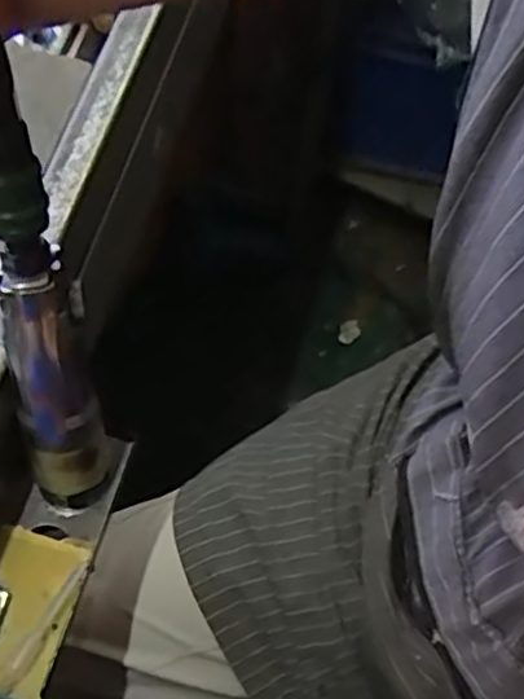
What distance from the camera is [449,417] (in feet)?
1.343

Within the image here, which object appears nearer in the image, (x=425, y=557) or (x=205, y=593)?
(x=425, y=557)

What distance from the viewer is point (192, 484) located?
52.1 cm

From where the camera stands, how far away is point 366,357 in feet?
4.137

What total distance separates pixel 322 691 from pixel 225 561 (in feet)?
0.340

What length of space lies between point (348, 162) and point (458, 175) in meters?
1.013

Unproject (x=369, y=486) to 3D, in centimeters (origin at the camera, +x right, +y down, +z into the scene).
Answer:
(6.6, 8.5, 46.3)

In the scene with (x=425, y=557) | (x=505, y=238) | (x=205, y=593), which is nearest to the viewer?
(x=505, y=238)

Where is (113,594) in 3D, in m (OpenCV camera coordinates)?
(-0.097, 0.160, 0.472)

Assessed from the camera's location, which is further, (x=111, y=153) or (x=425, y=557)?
(x=111, y=153)

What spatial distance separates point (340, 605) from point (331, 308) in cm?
94.9

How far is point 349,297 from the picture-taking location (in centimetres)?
138.0

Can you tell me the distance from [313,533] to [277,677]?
0.320ft

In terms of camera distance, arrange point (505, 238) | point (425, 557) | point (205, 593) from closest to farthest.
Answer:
point (505, 238), point (425, 557), point (205, 593)

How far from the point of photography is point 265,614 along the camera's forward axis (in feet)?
1.501

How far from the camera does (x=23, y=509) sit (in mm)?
411

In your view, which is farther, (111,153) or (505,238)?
(111,153)

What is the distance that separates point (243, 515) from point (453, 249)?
23.1cm

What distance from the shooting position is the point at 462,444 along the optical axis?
391 mm

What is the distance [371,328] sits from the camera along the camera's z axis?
129.2 centimetres

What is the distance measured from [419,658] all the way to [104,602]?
0.205m

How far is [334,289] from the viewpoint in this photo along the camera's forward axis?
54.24 inches

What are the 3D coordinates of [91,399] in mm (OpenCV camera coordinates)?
(-85, 26, 377)
